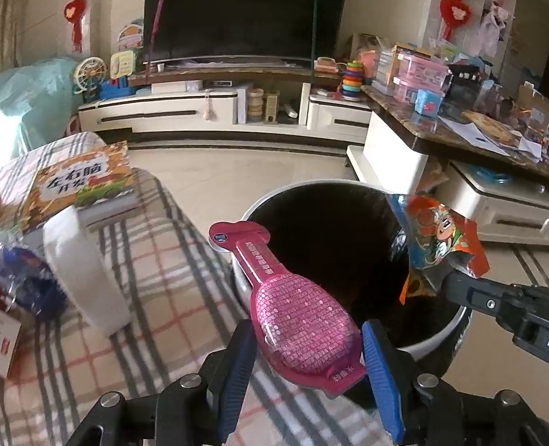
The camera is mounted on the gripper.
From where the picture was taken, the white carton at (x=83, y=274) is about 5.3 inches away.
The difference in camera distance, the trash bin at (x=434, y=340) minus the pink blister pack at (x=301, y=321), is 1.6 inches.
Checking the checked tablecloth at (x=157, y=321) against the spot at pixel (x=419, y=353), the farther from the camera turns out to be the checked tablecloth at (x=157, y=321).
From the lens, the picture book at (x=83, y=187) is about 11.4 inches away.
